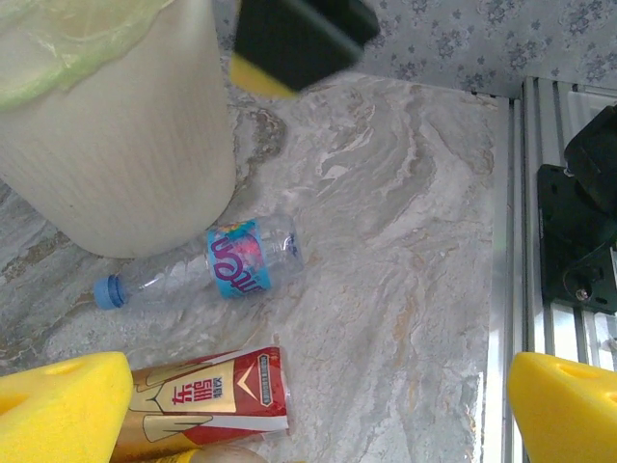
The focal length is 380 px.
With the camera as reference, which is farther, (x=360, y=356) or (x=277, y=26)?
(x=360, y=356)

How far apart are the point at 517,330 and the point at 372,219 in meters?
0.190

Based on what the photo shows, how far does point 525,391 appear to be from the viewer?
0.280 feet

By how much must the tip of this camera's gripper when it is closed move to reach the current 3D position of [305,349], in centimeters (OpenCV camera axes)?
(-0.9, 7.7, 26.8)

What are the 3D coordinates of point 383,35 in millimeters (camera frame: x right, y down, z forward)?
(119, -336, 641)

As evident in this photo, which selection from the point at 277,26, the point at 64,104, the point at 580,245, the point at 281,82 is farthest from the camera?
the point at 580,245

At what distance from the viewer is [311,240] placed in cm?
43.3

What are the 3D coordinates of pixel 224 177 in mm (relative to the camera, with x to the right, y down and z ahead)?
(-101, -62, 430)

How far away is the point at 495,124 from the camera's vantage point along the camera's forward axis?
551mm

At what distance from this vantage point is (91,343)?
364 millimetres

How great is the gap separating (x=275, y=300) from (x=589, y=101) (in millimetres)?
572

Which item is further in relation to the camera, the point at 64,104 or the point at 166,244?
the point at 166,244

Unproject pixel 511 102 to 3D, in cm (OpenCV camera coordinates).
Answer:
(32.2, -21.0, 61.0)

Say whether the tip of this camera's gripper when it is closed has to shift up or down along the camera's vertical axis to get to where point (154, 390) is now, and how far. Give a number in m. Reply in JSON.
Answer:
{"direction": "down", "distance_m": 0.082}

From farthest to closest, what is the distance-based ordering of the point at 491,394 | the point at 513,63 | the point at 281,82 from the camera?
the point at 513,63 → the point at 491,394 → the point at 281,82

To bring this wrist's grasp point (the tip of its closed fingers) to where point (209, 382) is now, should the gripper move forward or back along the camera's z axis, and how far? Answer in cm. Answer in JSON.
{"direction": "forward", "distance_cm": 18.7}

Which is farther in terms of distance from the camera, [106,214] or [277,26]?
[106,214]

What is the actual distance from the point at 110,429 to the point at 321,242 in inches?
13.82

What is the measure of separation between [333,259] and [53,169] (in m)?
0.269

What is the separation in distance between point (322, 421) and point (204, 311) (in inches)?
6.14

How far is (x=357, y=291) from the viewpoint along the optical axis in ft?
1.298

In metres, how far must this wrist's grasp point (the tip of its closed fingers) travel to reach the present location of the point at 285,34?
0.130

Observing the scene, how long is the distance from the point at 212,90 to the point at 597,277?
42.9cm

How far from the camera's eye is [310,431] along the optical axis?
32.0cm

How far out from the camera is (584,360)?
13.90 inches

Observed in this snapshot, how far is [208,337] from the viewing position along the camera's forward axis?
368mm

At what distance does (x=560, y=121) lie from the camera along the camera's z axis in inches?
21.82
